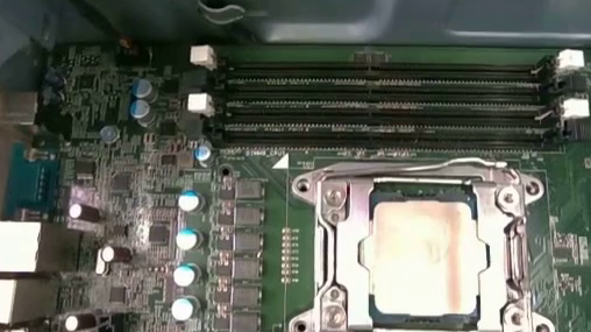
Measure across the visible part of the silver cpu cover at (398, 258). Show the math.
True size ≈ 8.2 cm
Edge pixels: (315, 261), (526, 254)
Apparent size = √((526 − 315)² + (261 − 254)²) = 211 px
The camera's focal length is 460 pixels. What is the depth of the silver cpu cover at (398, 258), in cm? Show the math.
Distance from the camera = focal length × true size ÷ apparent size = 460 × 8.2 ÷ 211 = 17.9 cm
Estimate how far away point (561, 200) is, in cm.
18.8
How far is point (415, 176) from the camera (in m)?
0.187
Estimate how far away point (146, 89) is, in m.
0.188
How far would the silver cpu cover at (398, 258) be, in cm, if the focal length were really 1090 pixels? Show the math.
Distance from the camera = focal length × true size ÷ apparent size = 1090 × 8.2 ÷ 211 = 42.4 cm
